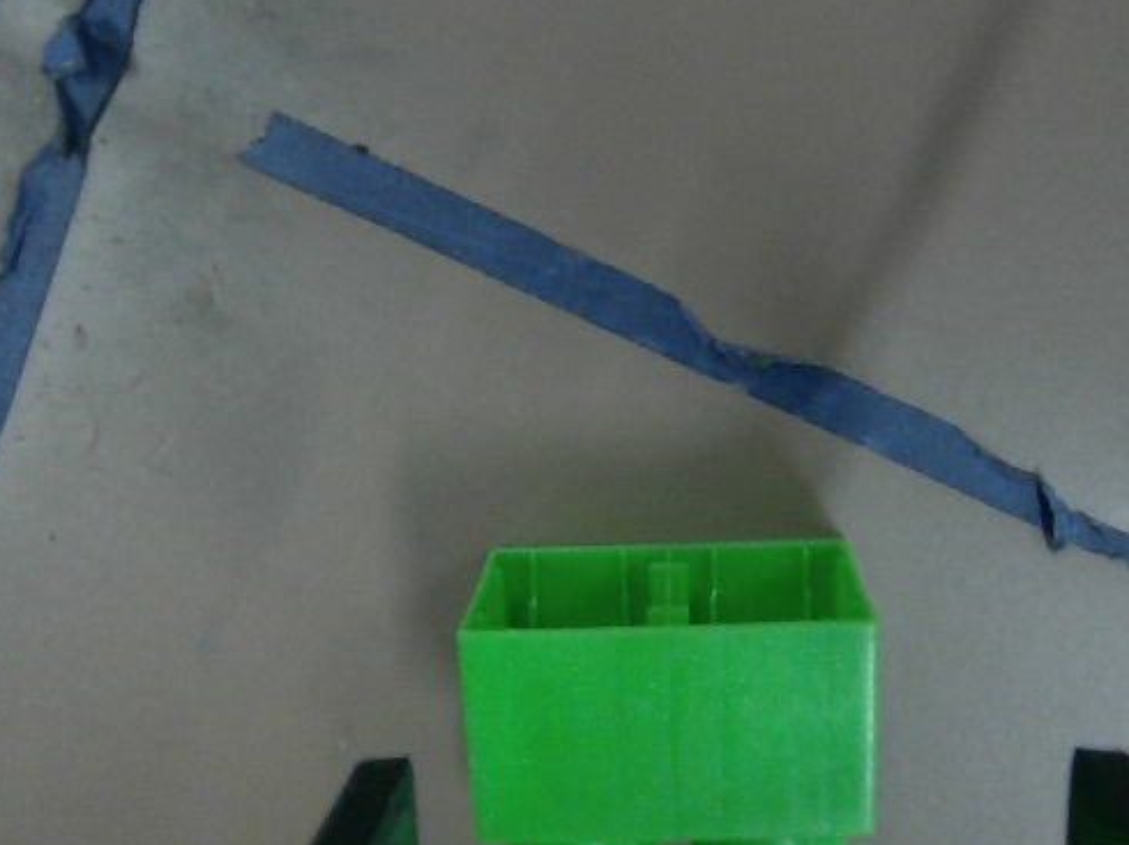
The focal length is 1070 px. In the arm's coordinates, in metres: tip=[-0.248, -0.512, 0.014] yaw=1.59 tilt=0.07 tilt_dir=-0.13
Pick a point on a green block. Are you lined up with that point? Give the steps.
Green block: pixel (680, 691)
Where the gripper would land: (734, 766)
Offset right in the picture ≈ -0.008 m
Offset up in the picture ≈ 0.012 m
Picture right, in the arm's axes = (cos(yaw), sin(yaw)) = (cos(1.59), sin(1.59)) = (-0.019, 1.000)
Picture up, in the arm's axes = (-sin(yaw), cos(yaw)) = (-1.000, -0.019)
Move = offset right × picture right + offset up × picture up = -0.008 × (-0.019, 1.000) + 0.012 × (-1.000, -0.019) = (-0.012, -0.008) m
New position = tip + move = (-0.248, -0.512) + (-0.012, -0.008) = (-0.260, -0.520) m
Length of the move = √((-0.012)² + (-0.008)²) = 0.014 m
Lined up (within 0.02 m)? 0.014 < 0.02, so yes
